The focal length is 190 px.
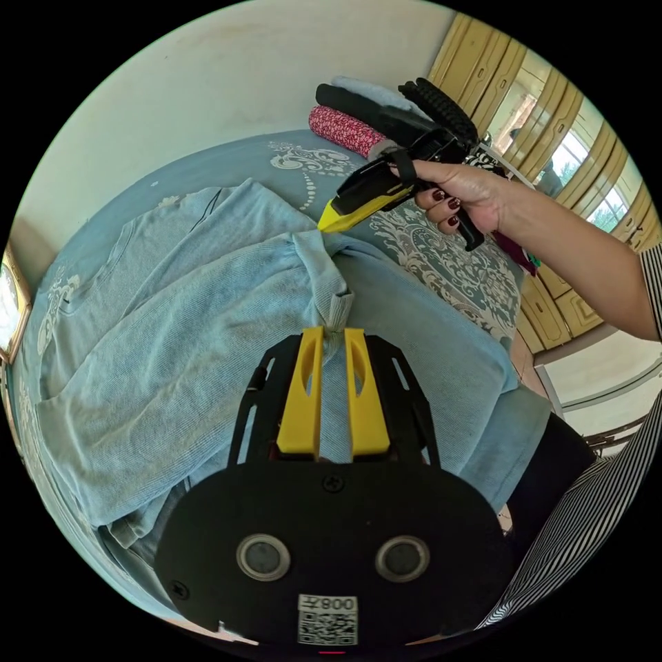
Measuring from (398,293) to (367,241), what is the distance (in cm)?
12.5

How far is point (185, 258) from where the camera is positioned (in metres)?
0.241

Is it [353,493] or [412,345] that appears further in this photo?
[412,345]

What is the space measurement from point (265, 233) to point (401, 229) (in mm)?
290

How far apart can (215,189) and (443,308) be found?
21.03 inches

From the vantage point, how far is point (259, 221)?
297 mm

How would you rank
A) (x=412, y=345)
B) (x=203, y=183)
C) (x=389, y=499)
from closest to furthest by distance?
1. (x=389, y=499)
2. (x=412, y=345)
3. (x=203, y=183)

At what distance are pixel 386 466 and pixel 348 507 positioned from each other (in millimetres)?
17

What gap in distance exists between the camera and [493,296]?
363 mm

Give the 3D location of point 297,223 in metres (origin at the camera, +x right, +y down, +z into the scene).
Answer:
(-0.064, -0.201, 0.305)

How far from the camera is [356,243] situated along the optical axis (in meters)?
0.303

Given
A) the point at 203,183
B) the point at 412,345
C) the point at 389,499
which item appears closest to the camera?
the point at 389,499

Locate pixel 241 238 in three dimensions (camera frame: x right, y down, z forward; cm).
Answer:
(-15.5, -16.4, 27.6)

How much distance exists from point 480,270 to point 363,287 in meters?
0.363

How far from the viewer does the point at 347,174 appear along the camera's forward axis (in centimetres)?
44.3

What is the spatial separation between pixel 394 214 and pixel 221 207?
381 millimetres

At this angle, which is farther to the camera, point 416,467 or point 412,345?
point 412,345

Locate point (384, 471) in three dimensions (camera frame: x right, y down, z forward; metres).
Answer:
(0.015, 0.041, 0.049)

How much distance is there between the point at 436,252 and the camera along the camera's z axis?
37.5cm

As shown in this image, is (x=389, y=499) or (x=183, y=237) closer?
(x=389, y=499)

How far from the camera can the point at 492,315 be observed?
0.337 meters

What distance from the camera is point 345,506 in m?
0.041

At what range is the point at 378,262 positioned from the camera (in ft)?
1.004
